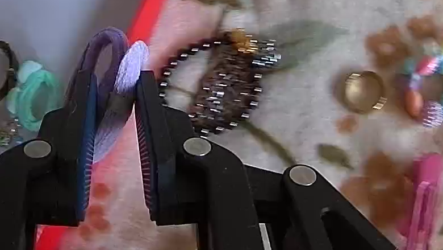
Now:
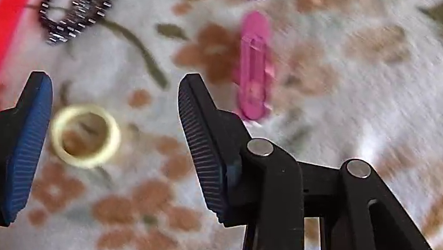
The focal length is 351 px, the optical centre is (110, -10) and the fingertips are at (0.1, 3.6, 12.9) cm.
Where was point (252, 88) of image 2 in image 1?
[418, 240]
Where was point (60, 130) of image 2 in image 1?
out of view
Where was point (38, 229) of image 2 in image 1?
out of view
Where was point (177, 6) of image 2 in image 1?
[341, 121]
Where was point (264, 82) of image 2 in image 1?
[428, 232]
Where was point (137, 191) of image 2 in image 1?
out of view
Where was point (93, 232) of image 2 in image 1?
out of view
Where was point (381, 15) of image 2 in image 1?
out of view
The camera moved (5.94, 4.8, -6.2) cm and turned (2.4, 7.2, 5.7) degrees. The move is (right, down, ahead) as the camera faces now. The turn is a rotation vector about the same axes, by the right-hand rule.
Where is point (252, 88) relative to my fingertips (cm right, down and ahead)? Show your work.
Match in image 1: (418, 240)
Lens distortion: too large to triangulate
Depth ≈ 14.1 cm
Right of the camera ≈ 6.2 cm
Down from the camera ≈ 4.2 cm
From the fingertips = (right, down, depth) − fingertips = (6.2, 4.2, 14.1) − (0.1, 3.6, 12.9) = (6.1, 0.6, 1.2) cm
Would the fingertips close on that exact spot? no
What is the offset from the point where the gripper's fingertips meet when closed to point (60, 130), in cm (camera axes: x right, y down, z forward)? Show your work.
Match in image 1: out of view, so can't triangulate
Depth ≈ 17.5 cm
Right of the camera ≈ -2.7 cm
Down from the camera ≈ 7.4 cm
From the fingertips = (right, down, depth) − fingertips = (-2.7, 7.4, 17.5) − (0.1, 3.6, 12.9) = (-2.8, 3.8, 4.6) cm
Would the fingertips close on that exact spot? no
